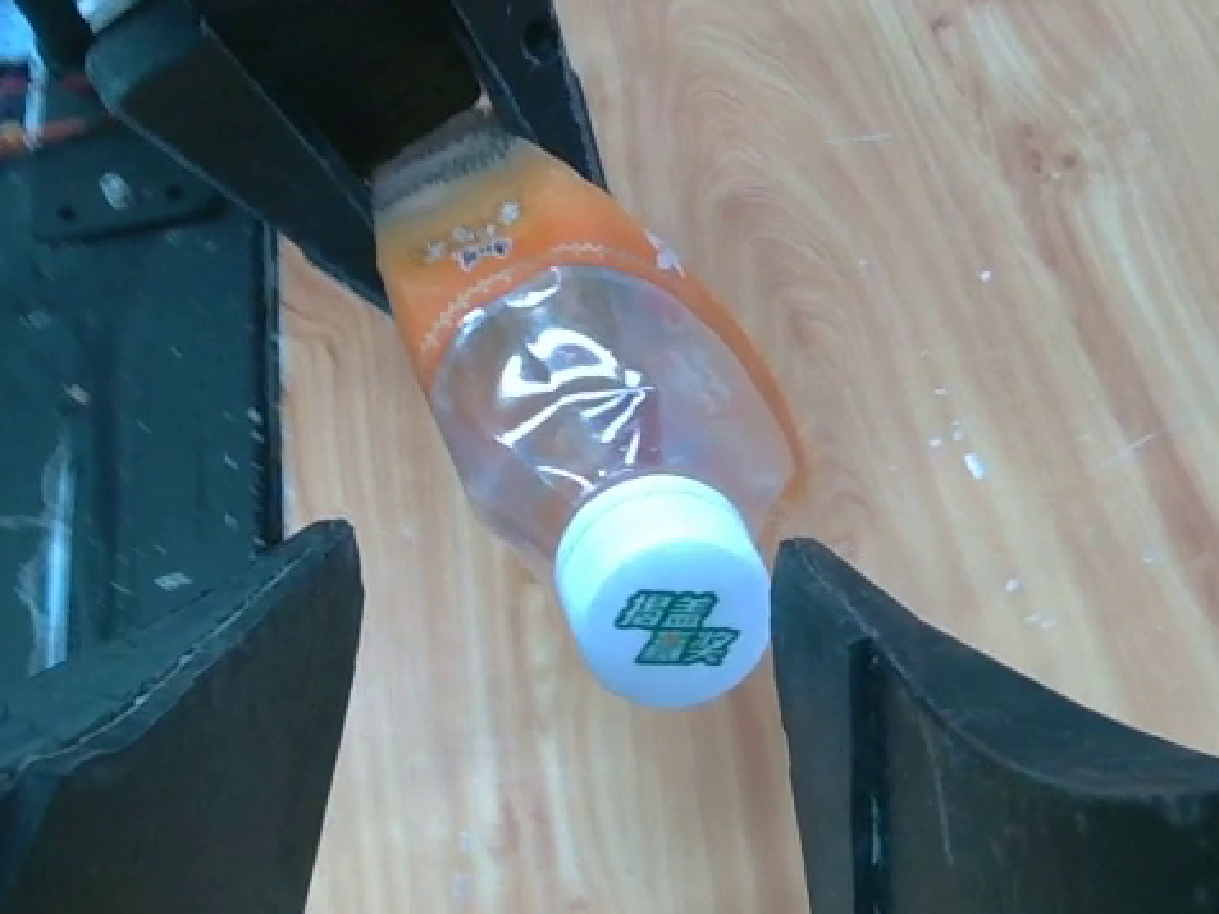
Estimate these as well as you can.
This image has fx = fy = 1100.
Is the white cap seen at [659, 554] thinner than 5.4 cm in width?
yes

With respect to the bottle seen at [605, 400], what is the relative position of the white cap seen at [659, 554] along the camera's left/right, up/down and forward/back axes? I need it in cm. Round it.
right: 1 / down: 2 / back: 3

